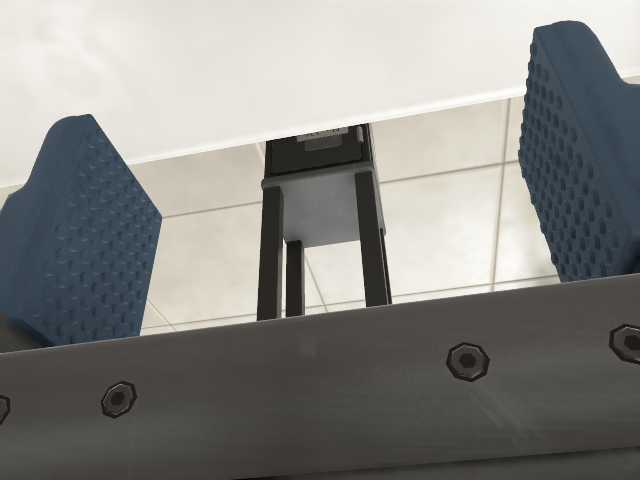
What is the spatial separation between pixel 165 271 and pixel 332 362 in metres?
1.792

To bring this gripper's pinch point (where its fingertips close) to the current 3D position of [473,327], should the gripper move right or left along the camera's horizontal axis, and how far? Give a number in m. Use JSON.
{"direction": "right", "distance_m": 0.019}

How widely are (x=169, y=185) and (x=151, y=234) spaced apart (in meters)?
1.371

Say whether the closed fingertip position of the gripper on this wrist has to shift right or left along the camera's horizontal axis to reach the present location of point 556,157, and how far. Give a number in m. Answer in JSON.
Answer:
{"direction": "right", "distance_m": 0.046}

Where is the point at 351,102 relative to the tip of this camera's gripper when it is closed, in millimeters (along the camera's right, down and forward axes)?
(18, -51, 168)

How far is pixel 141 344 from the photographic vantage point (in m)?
0.073

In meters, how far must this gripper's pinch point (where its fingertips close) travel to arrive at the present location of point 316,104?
0.175

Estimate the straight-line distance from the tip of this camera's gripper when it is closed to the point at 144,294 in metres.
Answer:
0.057

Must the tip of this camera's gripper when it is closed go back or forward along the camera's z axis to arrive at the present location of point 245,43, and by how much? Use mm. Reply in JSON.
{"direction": "forward", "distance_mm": 137}

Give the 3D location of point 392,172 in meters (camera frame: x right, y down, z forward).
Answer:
(0.192, -0.179, 1.440)

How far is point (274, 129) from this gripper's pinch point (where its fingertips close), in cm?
18.8

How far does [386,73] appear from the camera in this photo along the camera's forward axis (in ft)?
0.926

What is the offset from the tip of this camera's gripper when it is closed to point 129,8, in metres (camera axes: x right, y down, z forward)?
(-0.087, -0.082, 0.121)

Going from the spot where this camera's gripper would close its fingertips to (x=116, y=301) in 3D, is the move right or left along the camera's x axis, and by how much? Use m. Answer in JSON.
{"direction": "left", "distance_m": 0.044}

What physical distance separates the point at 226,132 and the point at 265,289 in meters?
0.399

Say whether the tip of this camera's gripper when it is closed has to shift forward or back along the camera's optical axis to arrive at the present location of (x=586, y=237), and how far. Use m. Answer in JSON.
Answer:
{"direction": "back", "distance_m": 0.036}

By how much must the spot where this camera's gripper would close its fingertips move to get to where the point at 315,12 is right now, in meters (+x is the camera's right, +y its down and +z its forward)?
(-0.001, -0.082, 0.125)

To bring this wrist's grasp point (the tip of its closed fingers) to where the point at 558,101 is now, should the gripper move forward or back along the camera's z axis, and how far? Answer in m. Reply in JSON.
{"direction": "back", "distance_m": 0.032}

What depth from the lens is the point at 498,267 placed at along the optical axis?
1813mm

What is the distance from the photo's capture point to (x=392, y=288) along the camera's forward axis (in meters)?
1.901
